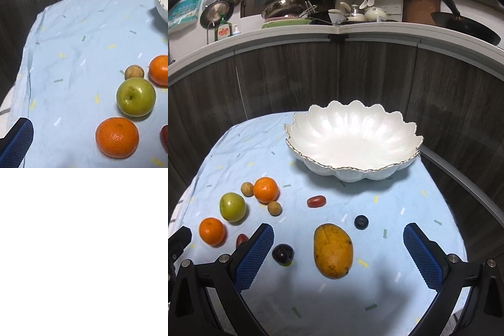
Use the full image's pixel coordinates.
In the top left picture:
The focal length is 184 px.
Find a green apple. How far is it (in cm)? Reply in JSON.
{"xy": [135, 96], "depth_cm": 20.4}
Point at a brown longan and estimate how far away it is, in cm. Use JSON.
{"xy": [134, 71], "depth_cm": 25.8}
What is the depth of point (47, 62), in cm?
31.4
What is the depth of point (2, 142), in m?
0.077
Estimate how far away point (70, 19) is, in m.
0.417
